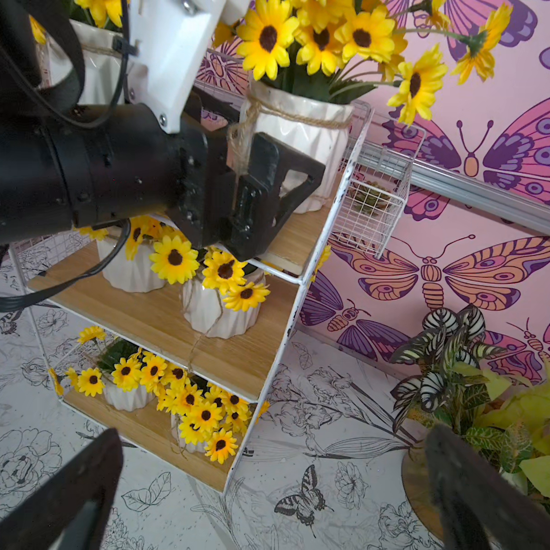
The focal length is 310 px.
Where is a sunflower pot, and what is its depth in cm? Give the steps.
Position in the image: (212, 319)
Endpoints: (182, 297), (249, 327)
Span in the image = √((249 − 182)² + (327 − 297)²) = 73 px
True span ≈ 8.0 cm
Distance = focal length × true span ÷ span in the image = 310 × 8.0 ÷ 73 = 34.0 cm
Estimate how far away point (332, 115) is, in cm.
21.1
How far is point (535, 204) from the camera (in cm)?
45.0
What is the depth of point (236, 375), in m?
0.317
